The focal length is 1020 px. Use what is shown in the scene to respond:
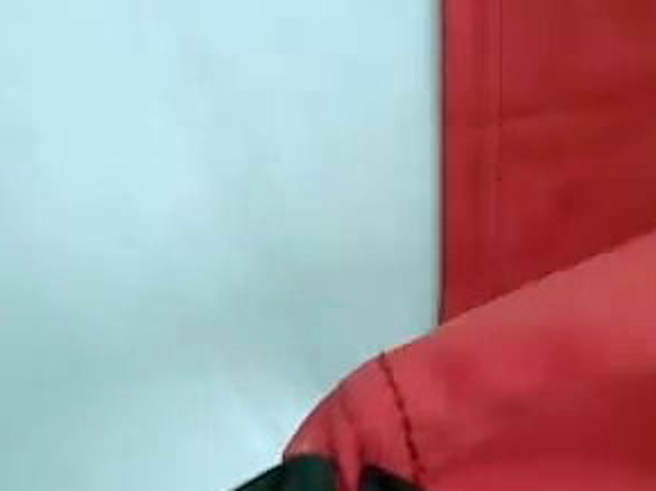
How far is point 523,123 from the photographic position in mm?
295

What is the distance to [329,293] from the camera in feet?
1.024

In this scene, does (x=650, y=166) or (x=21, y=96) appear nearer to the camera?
(x=650, y=166)

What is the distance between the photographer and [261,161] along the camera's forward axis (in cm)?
32.2

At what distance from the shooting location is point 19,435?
0.340 metres

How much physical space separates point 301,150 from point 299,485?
0.660 ft

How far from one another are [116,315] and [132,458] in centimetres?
4.6

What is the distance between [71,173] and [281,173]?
2.85 inches

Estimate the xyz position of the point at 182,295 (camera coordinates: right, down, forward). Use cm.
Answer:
(-4.6, 1.6, 32.7)

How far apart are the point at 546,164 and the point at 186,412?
135 millimetres

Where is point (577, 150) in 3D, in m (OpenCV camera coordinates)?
(0.071, -0.027, 0.290)

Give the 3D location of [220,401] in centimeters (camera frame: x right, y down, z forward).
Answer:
(-3.4, 4.9, 32.0)

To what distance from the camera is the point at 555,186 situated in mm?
291

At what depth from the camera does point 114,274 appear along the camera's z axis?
335 millimetres

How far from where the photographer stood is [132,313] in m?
0.331

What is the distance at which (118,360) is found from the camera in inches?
13.05

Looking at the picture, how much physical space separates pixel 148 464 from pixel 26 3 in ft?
0.512

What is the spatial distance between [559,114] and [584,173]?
18 mm

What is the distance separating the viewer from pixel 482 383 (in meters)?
0.163

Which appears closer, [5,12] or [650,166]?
[650,166]
